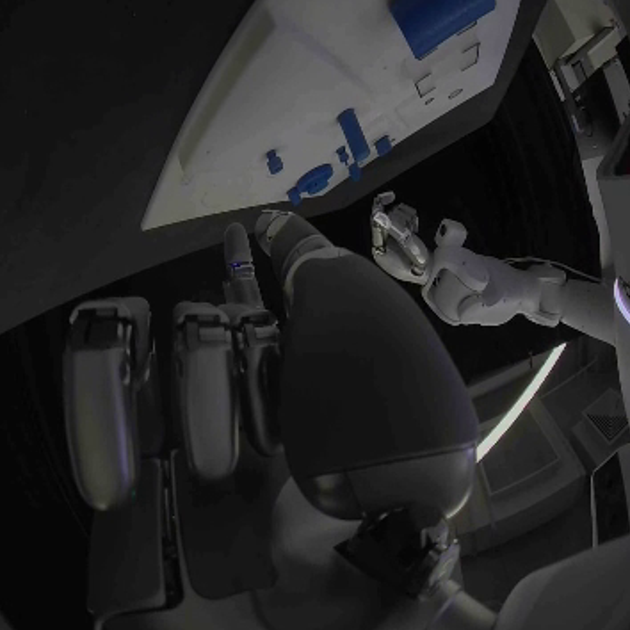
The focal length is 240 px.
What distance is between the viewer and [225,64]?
0.094m

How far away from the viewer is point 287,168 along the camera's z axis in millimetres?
270

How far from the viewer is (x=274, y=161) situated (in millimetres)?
185

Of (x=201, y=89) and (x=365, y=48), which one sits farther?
(x=365, y=48)

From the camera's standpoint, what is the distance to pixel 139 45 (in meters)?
0.060

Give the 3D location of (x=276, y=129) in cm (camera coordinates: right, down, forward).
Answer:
(-2.8, -11.4, 15.8)

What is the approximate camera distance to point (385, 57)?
0.465 feet

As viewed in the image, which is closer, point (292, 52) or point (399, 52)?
point (292, 52)

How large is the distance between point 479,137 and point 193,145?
59.79 inches

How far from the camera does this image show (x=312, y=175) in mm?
324

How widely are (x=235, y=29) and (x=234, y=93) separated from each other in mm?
30

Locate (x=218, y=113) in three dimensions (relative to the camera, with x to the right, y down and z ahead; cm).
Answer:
(-5.5, -9.3, 10.9)

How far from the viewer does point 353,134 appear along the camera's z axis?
7.12 inches

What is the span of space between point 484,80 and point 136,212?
0.478 m

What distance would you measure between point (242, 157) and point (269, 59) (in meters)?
0.087

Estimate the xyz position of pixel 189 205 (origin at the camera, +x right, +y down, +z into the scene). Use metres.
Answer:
(-0.137, -0.095, 0.226)

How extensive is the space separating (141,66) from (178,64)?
0.021 meters

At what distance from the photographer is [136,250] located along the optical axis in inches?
9.98

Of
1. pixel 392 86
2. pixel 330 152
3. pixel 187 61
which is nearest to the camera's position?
pixel 187 61

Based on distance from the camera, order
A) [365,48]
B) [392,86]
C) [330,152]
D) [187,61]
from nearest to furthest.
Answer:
[187,61], [365,48], [392,86], [330,152]

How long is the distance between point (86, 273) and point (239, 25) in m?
0.301

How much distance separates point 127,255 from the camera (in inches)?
9.88

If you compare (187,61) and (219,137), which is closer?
(187,61)
